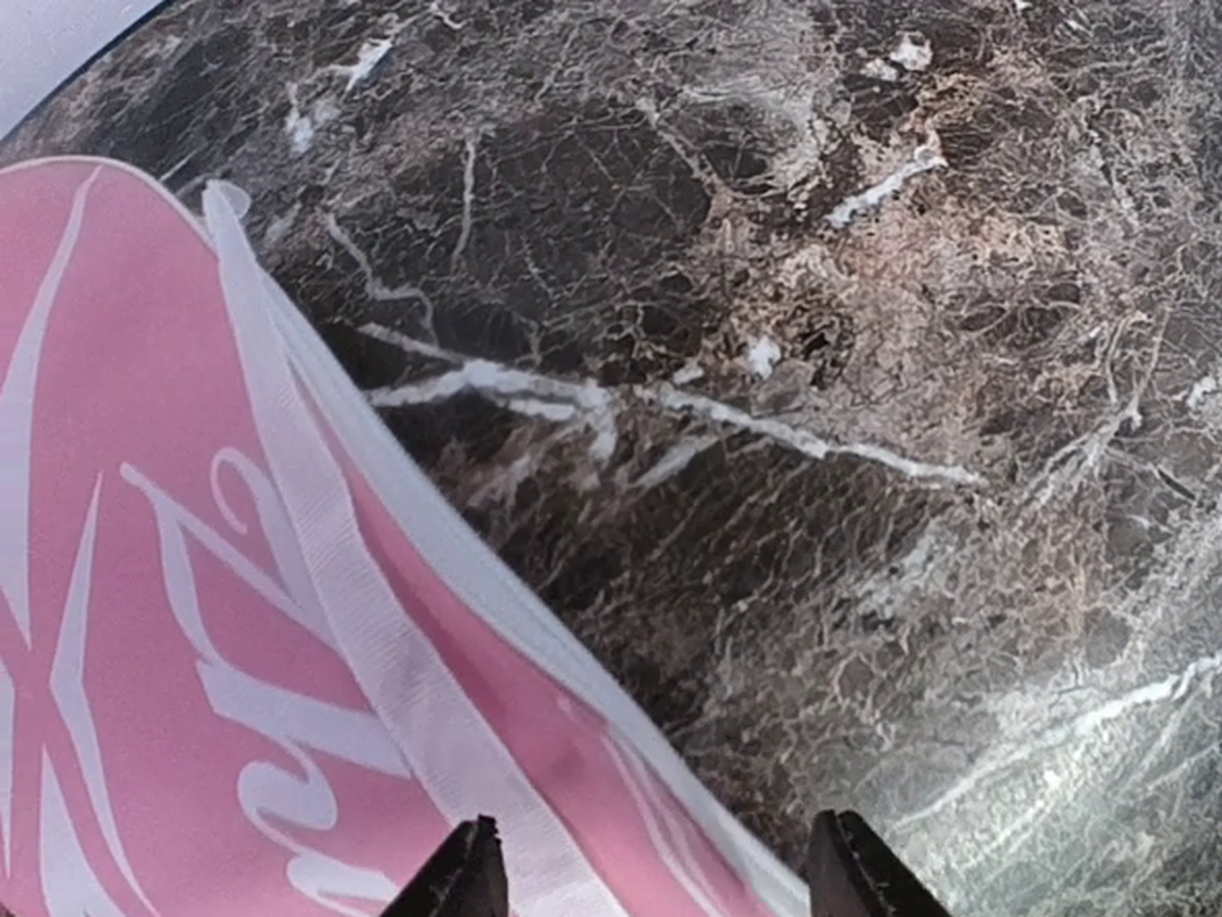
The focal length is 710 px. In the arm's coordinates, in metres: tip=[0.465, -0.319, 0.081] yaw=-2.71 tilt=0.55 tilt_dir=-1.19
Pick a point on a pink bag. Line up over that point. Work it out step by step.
Pink bag: pixel (277, 674)
Spot straight below the gripper: (650, 758)
Offset right in the image: about -0.083 m
Offset up in the image: about 0.017 m
Image right, in the arm's axes = (cos(yaw), sin(yaw)) = (cos(-2.71), sin(-2.71)) = (-0.908, -0.418)
Image up, in the arm's axes = (-sin(yaw), cos(yaw)) = (0.418, -0.908)
Move = offset right * image right + offset up * image up = -0.083 * (-0.908, -0.418) + 0.017 * (0.418, -0.908) = (0.082, 0.019) m
Goal = tip + move = (0.465, -0.319) + (0.082, 0.019) = (0.547, -0.300) m
Length of the move = sqrt(0.082^2 + 0.019^2) = 0.084 m
Lined up to begin with (within 0.02 m)? 0.084 >= 0.02, so no
